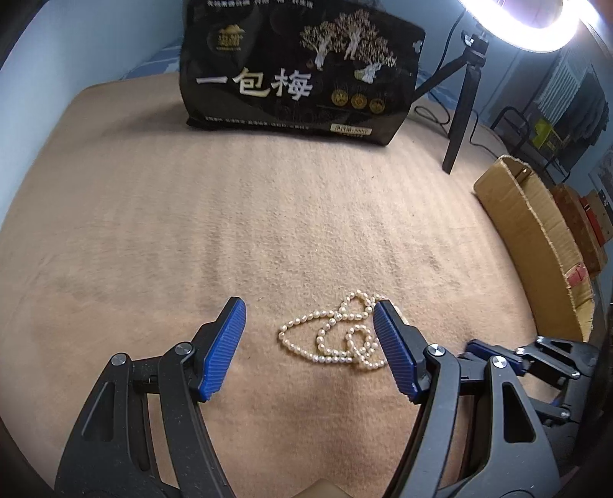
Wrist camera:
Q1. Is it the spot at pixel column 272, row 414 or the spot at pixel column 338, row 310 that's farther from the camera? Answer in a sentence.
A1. The spot at pixel column 338, row 310 is farther.

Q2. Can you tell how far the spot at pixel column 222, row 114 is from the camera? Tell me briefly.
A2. About 20.4cm.

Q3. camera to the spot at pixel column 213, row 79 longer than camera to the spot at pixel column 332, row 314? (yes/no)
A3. yes

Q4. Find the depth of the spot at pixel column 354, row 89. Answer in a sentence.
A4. The spot at pixel column 354, row 89 sits about 19.7cm away.

